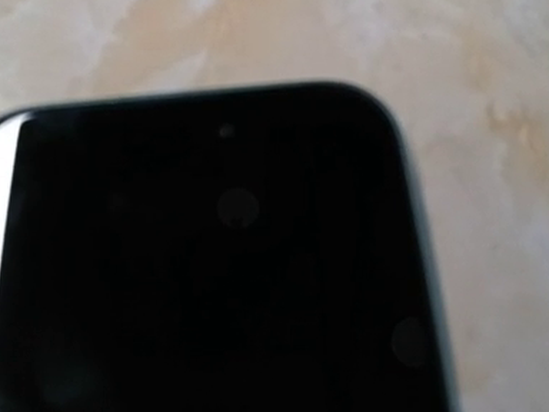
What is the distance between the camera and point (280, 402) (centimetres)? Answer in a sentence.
From where the picture was taken, point (280, 402) is about 10.5 cm away.
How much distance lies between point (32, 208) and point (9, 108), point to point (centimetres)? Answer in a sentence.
From point (32, 208) to point (9, 108) it is 2.3 cm.
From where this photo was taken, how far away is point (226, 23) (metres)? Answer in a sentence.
Measured from the camera, point (226, 23) is 0.135 m away.
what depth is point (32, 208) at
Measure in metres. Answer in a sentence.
In camera coordinates, point (32, 208) has a depth of 0.111 m.
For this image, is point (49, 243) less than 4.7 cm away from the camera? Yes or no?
No
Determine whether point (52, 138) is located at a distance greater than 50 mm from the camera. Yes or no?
Yes
